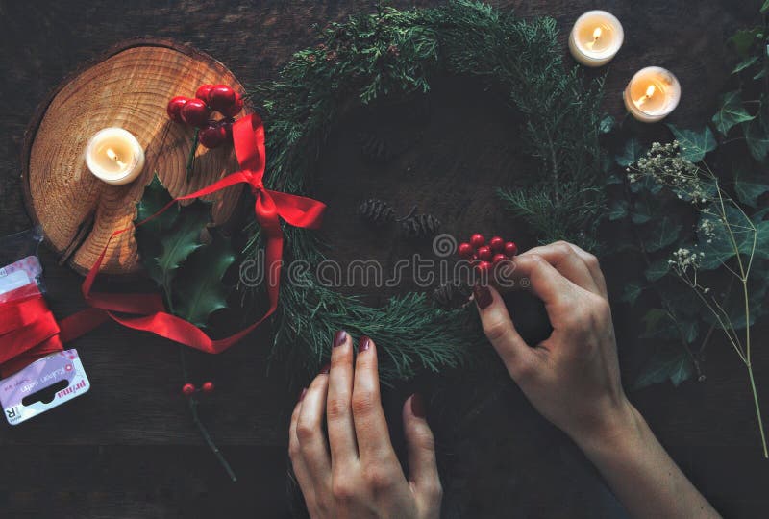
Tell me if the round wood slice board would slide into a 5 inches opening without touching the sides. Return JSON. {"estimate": false}
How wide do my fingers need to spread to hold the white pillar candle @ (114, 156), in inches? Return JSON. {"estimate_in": 1.6}
